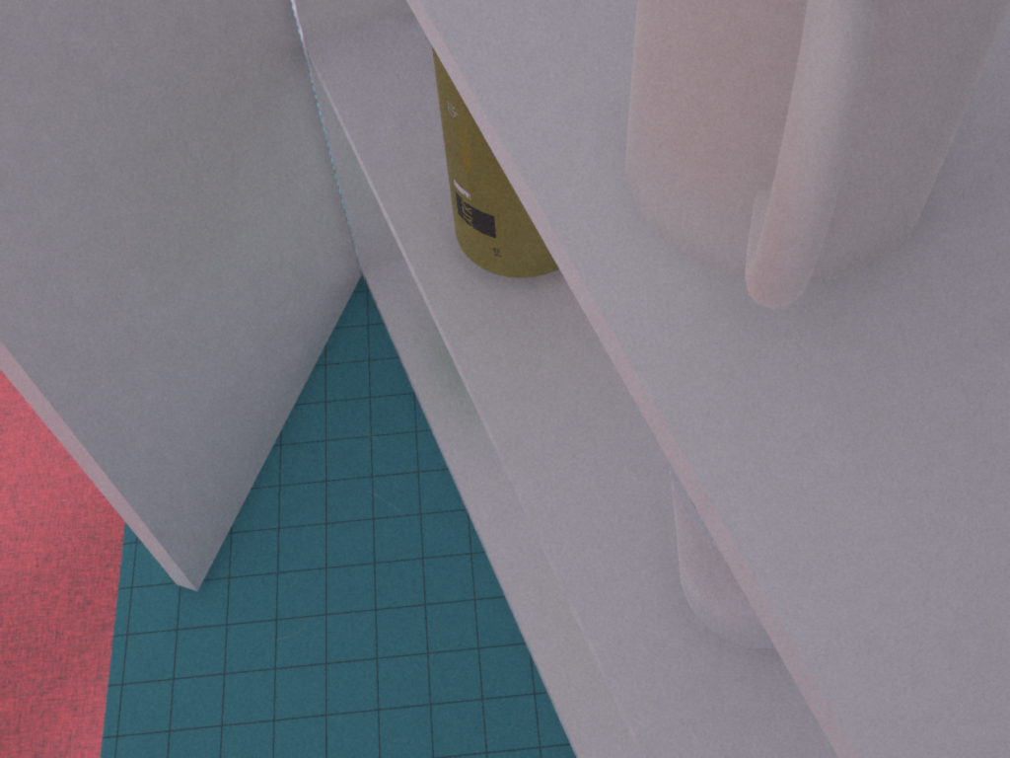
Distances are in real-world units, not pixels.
The vector from the spot at pixel (954, 324) to the spot at pixel (527, 579) has a length of 0.426 m.
Measured from the camera, the spot at pixel (954, 324) is 0.227 m away.
From the viewpoint of this photo, the spot at pixel (527, 579) is 0.625 m away.
Measured in 3D, the distance from the spot at pixel (851, 755) to the spot at pixel (299, 365) is 0.548 m.
The depth of the spot at pixel (196, 460) is 0.593 m.
Judging by eye, the spot at pixel (851, 755) is 0.185 m from the camera.
As the crow flies, the spot at pixel (319, 241) to the spot at pixel (211, 53) is 0.185 m.
Between the spot at pixel (211, 53) and the spot at pixel (319, 241), the one more in the foreground is the spot at pixel (211, 53).
